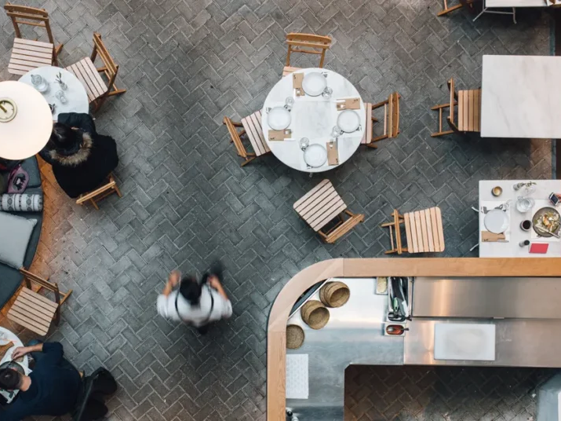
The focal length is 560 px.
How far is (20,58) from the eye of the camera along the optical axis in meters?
5.89

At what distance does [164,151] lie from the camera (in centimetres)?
644

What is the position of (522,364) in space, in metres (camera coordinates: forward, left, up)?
(5.42, -2.25, -1.43)

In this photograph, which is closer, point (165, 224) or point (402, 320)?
point (402, 320)

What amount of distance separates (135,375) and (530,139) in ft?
17.9

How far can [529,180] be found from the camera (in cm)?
604

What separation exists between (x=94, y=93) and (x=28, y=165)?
114cm

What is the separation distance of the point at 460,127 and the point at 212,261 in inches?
125

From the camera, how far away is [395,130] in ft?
19.7

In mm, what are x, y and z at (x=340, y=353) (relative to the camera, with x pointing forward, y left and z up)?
(5305, -554, -1336)

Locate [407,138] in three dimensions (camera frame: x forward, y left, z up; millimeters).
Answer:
(6750, -1492, 849)

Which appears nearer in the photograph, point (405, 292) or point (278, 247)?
point (405, 292)

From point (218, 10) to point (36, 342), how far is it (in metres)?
4.39

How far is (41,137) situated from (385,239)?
14.7ft

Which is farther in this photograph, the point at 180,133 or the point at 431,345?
the point at 180,133

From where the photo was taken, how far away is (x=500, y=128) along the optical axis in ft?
20.2

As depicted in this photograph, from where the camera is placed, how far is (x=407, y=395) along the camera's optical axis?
6570mm

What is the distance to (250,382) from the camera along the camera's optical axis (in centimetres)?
632

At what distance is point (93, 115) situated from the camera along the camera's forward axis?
251 inches

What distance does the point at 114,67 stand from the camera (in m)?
5.77

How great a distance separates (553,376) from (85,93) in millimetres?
5941
